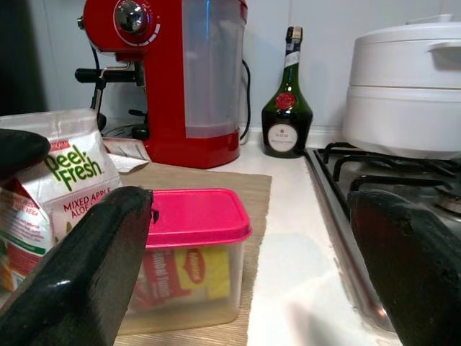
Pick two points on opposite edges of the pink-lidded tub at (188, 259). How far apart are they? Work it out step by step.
Actual size ≈ 8.7 cm
Edges: (177, 329), (201, 189)
Size in pixels = sqrt((201 - 177)^2 + (329 - 189)^2) = 142 px
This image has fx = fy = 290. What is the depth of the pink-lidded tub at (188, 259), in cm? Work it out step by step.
Depth = focal length * actual size / size in pixels = 290 * 8.7 / 142 = 17.8 cm
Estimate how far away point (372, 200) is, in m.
0.089
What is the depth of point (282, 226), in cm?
30.2
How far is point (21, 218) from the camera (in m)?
0.169
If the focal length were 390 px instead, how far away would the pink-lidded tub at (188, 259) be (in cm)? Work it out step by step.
Depth = focal length * actual size / size in pixels = 390 * 8.7 / 142 = 23.9 cm
